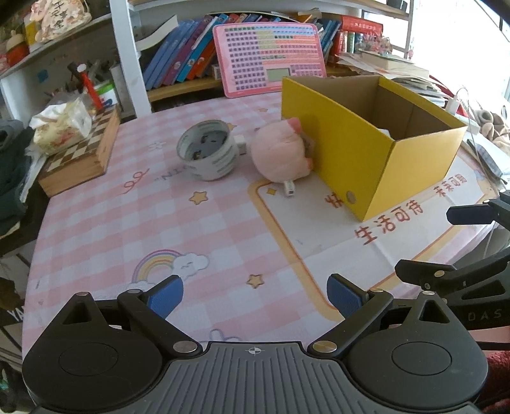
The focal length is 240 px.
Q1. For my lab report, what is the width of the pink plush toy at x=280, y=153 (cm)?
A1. ~6.8cm

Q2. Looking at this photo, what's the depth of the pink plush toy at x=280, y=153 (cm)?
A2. ~28.4cm

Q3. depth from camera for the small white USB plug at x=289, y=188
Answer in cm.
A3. ~30.6cm

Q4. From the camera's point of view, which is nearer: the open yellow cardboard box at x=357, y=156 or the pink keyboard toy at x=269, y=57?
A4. the open yellow cardboard box

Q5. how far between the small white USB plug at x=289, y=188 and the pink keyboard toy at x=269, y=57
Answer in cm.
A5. ~46.4cm

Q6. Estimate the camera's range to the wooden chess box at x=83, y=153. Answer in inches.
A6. ~13.3in

